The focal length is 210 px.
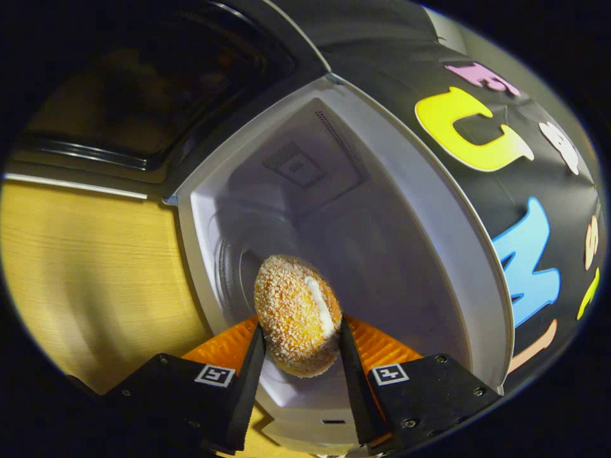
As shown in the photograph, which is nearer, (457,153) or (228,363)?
(228,363)

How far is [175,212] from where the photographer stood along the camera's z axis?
209 mm

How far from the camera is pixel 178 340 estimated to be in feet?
0.45

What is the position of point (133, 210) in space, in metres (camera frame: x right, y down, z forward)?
(-0.185, -0.024, 0.160)

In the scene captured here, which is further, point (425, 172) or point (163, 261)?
point (163, 261)

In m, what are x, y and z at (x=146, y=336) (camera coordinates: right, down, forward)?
(-0.141, 0.107, 0.113)

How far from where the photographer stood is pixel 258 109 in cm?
14.0

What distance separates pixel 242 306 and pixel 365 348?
5.01 inches

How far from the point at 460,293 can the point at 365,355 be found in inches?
2.36

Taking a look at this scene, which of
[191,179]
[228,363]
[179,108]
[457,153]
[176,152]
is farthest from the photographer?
[457,153]

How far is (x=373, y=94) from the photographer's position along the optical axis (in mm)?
473

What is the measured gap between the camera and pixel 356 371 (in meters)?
0.07

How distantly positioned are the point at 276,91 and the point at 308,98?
0.087 ft

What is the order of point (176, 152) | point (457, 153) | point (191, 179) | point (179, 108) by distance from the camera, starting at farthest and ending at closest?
1. point (457, 153)
2. point (191, 179)
3. point (176, 152)
4. point (179, 108)

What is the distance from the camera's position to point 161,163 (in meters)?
0.14

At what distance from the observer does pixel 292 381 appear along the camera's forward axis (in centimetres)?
15.3

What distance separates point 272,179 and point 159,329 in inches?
9.15

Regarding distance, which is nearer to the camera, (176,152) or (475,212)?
(475,212)

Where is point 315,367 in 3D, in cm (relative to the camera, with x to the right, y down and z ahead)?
(0.7, 9.9, 10.0)

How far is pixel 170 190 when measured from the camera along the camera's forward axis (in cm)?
17.8

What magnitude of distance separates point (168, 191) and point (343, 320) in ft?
0.71

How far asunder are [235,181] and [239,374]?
201mm

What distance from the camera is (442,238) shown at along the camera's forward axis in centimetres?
8.5
